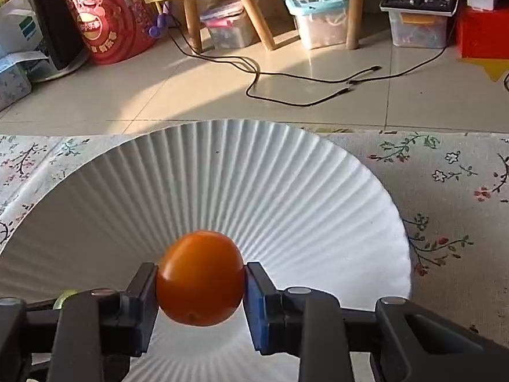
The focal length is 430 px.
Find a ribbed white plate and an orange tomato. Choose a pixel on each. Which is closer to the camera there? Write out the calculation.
Ribbed white plate: at (301, 209), depth ≈ 21.3 cm
Orange tomato: at (201, 271), depth ≈ 12.1 cm
Depths: 12.1 < 21.3
Closer to the camera: orange tomato
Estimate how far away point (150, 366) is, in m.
0.19
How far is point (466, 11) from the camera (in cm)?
77.3
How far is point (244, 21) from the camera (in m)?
1.09
